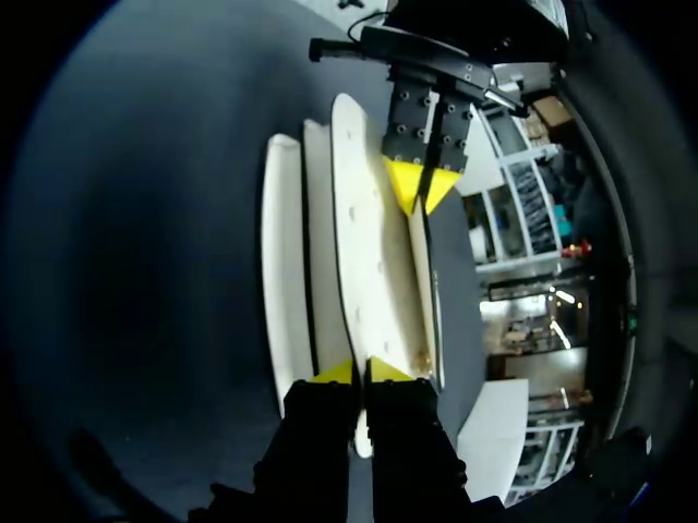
- For this image, determine the depth of the spot at (520, 326).
- 349.5 cm.
- How far from the spot at (540, 355) is the spot at (520, 326)?
- 72.3 cm.
- quick check: the spot at (259, 279) or the spot at (540, 355) closer to cam?
- The spot at (259, 279).
- Need to know if the spot at (310, 86) is further from the camera than the spot at (245, 258). Write 1 for yes and 0 for no.
- 1
